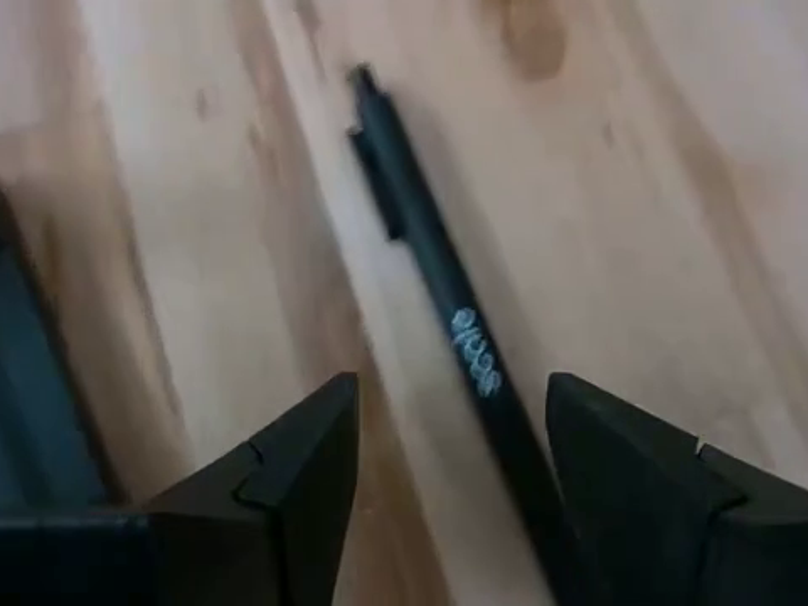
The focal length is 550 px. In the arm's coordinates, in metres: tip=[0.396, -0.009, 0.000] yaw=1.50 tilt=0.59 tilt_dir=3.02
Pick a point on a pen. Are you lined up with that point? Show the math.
Pen: at (436, 288)
Spot straight below the gripper: (456, 407)
Error right in the image: about -0.005 m
Error up in the image: about 0.026 m
Image right, in the arm's axes = (cos(yaw), sin(yaw)) = (cos(1.50), sin(1.50)) = (0.071, 0.997)
Image up, in the arm's axes = (-sin(yaw), cos(yaw)) = (-0.997, 0.071)
Move = error right * image right + error up * image up = -0.005 * (0.071, 0.997) + 0.026 * (-0.997, 0.071) = (-0.026, -0.003) m
New position = tip + move = (0.396, -0.009) + (-0.026, -0.003) = (0.370, -0.012) m
Length of the move = sqrt((-0.026)^2 + (-0.003)^2) = 0.026 m
Lined up (within 0.02 m)? 0.026 >= 0.02, so no
